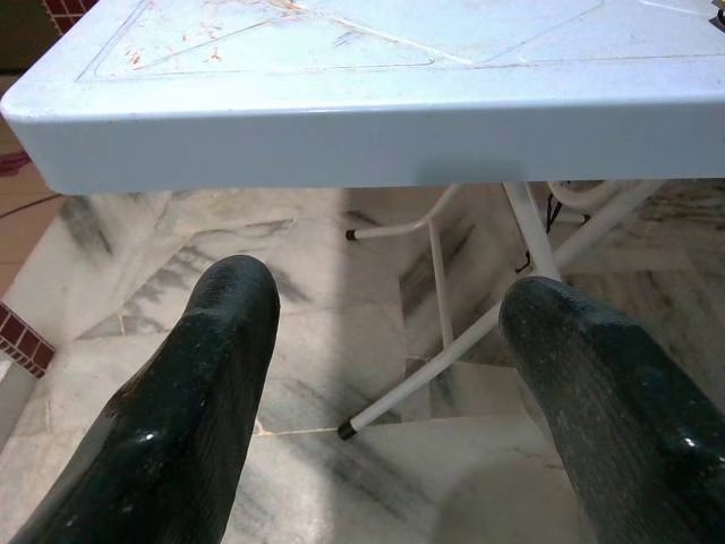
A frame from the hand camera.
Determine the distance from the spot at pixel (x=299, y=125) to the spot at pixel (x=687, y=164). In m, please.
=> I get 0.169 m.
How far apart, point to point, are the spot at pixel (x=117, y=27) and the spot at pixel (x=579, y=20)? In m, please.
=> I'd say 0.243 m.
How distant is the spot at pixel (x=8, y=466) from the spot at pixel (x=47, y=54)? In m, please.
=> Around 0.879 m, point to point.
